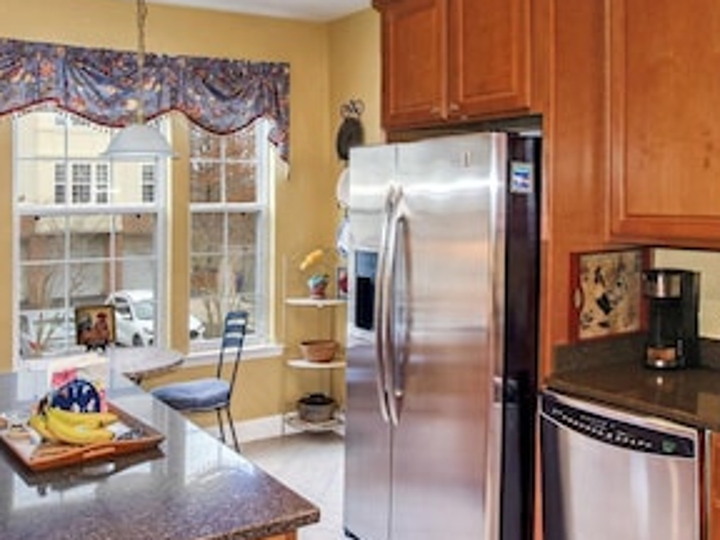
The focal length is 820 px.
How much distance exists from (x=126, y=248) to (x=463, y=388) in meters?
2.45

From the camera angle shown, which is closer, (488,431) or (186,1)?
(488,431)

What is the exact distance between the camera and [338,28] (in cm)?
508

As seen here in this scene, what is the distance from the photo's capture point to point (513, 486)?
3.03m

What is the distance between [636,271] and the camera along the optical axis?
129 inches

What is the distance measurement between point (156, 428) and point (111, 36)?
285cm

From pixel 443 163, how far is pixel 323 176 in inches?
90.0

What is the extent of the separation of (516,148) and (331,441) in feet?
9.31

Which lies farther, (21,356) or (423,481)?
(21,356)

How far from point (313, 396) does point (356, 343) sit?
1.85m

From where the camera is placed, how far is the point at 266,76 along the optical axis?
4868 millimetres

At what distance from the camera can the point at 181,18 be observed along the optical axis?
458cm

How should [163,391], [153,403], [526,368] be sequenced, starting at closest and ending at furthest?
[153,403], [526,368], [163,391]

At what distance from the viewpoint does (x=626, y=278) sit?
3.24 m

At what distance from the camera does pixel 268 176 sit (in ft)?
16.8

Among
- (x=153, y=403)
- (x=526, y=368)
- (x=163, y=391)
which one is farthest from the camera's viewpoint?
(x=163, y=391)

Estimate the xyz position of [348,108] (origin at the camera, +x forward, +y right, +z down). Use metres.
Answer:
(5.01, -0.08, -1.01)

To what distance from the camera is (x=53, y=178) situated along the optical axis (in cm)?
440

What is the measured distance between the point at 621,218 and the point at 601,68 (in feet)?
1.81

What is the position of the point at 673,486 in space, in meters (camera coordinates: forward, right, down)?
(2.59, 0.94, 0.64)

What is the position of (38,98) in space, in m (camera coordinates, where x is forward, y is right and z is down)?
(4.11, -1.68, -0.89)

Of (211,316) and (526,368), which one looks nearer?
(526,368)

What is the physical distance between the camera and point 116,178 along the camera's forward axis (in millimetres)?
4624
